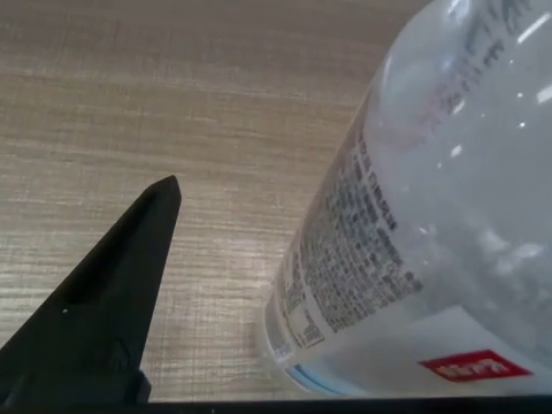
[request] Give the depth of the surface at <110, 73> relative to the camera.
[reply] Maybe 22.3 cm.
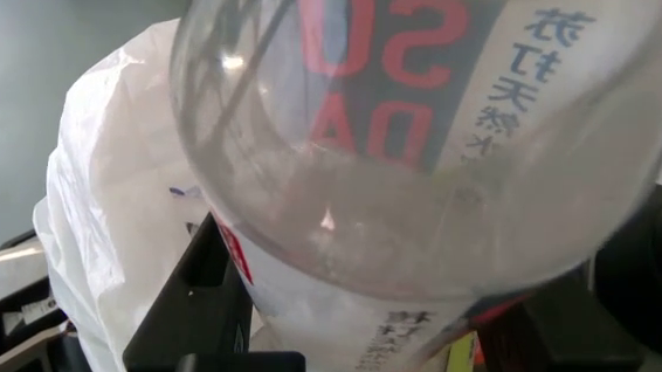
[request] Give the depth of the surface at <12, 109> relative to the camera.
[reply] Maybe 117.0 cm.
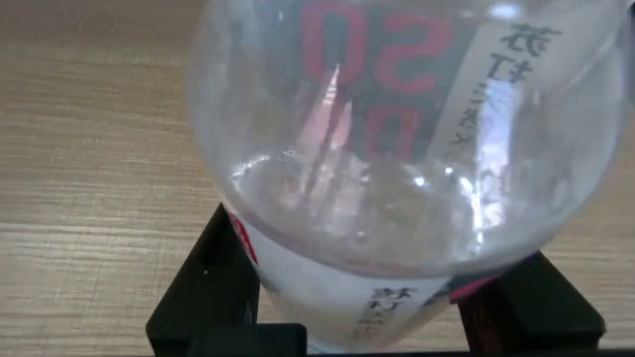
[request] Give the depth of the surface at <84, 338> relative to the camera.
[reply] Maybe 15.6 cm.
